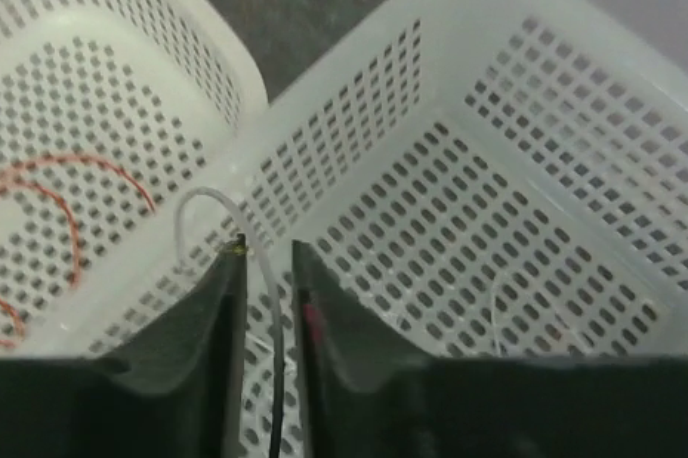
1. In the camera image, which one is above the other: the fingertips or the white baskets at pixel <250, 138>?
The white baskets at pixel <250, 138>.
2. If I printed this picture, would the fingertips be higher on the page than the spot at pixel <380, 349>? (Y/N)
Y.
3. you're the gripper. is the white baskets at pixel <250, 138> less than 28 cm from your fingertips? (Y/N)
Y.
